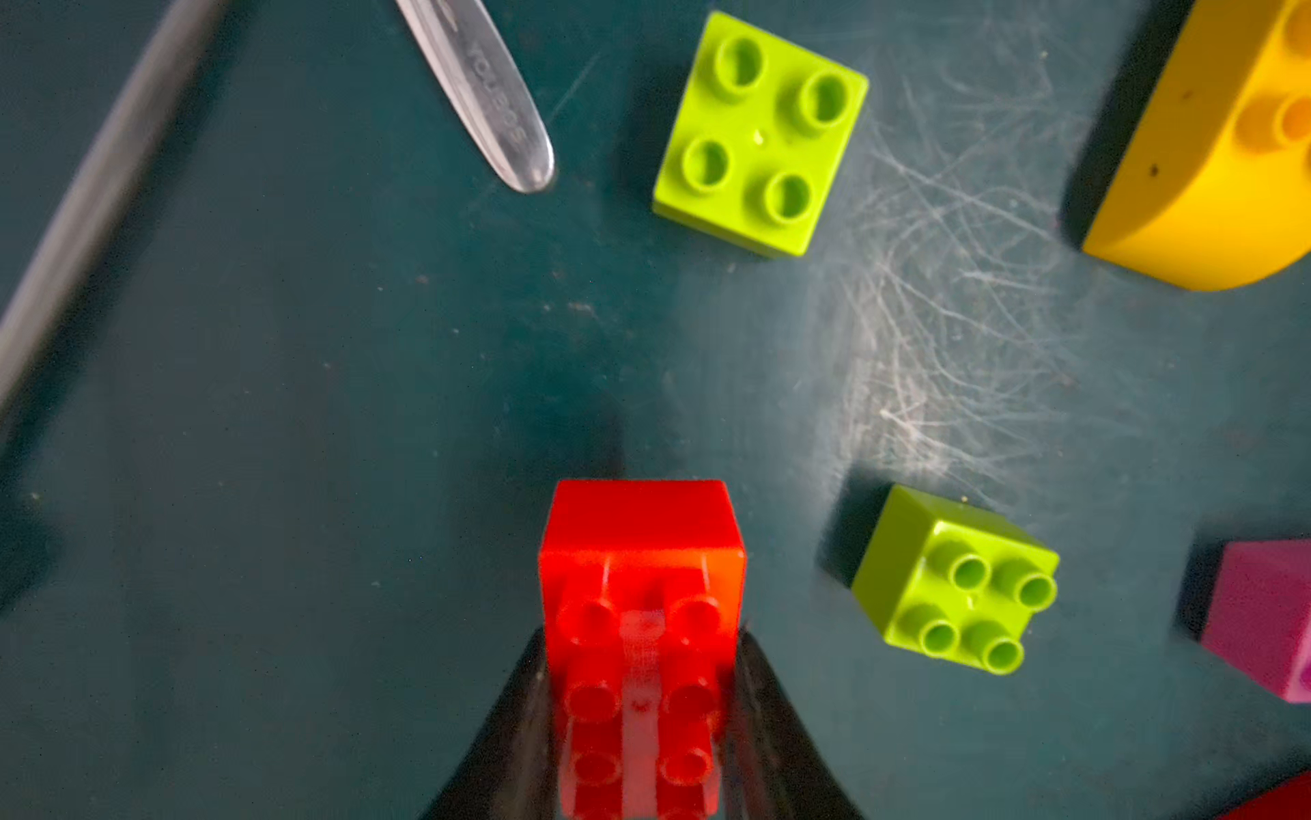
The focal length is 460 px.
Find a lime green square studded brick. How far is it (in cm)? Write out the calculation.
Location: (771, 100)
Endpoints: (679, 110), (837, 169)
Apparent size = sqrt((837 - 679)^2 + (169 - 110)^2) = 169 px
Physical size: about 3.3 cm
Distance = focal length * physical size / apparent size = 460 * 3.3 / 169 = 9.0 cm
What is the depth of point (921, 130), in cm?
10.7
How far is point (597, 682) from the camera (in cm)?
7.4
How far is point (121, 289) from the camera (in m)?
0.11
